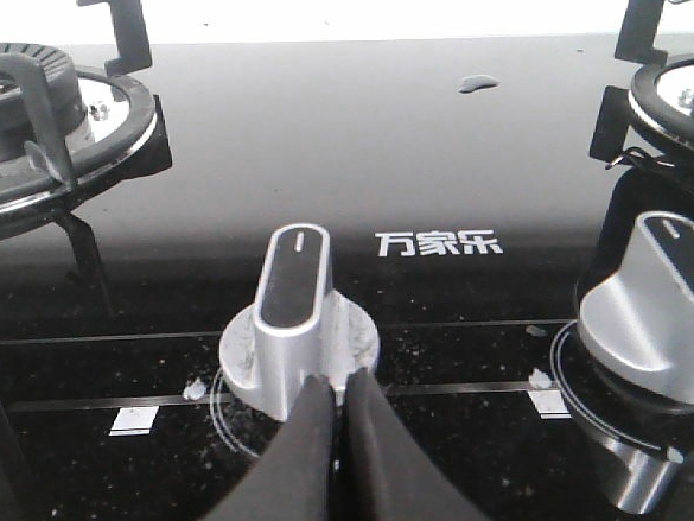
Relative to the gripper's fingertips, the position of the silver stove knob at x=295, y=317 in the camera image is higher.
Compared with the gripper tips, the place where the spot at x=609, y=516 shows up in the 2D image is lower.
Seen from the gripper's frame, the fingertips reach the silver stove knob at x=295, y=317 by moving 0.9 centimeters to the left, 1.2 centimeters up and 2.0 centimeters forward.
